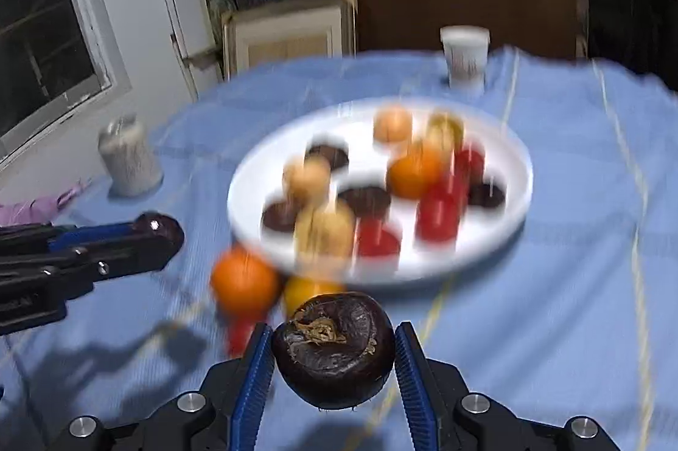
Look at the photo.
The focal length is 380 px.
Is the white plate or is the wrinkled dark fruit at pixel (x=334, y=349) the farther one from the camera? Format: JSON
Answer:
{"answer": "white plate"}
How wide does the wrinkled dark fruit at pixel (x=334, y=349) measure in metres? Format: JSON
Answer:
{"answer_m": 0.038}
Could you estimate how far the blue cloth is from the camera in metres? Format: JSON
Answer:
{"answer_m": 0.208}
